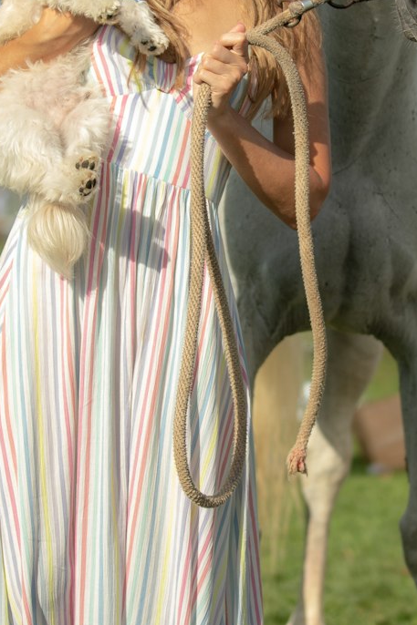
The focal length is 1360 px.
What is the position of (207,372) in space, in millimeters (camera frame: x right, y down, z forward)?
(-2, 118, 2725)

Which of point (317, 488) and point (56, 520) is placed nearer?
point (56, 520)

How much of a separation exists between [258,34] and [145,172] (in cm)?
36

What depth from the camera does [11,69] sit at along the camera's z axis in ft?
8.78

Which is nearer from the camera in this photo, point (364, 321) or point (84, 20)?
point (84, 20)

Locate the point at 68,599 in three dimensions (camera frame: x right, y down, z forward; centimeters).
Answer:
(-27, 56, 272)

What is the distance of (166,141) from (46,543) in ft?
2.70

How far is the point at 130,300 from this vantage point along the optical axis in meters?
2.71

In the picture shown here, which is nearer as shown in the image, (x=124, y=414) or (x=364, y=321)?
(x=124, y=414)

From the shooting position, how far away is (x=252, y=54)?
2752 millimetres

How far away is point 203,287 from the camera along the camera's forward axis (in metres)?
2.66

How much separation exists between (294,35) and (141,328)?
668 millimetres

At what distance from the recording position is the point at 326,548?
14.9 ft

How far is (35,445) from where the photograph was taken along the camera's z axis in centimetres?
268

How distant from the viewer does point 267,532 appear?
4.89 m

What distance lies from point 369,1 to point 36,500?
1417mm

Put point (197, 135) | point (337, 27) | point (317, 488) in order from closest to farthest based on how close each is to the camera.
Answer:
point (197, 135) → point (337, 27) → point (317, 488)

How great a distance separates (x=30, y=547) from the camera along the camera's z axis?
2.68 metres

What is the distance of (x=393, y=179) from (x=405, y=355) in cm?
48

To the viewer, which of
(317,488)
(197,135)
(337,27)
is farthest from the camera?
(317,488)

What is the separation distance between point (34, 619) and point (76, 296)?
2.07 feet

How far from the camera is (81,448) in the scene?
106 inches

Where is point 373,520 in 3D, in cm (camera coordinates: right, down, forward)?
(80, 101, 672)
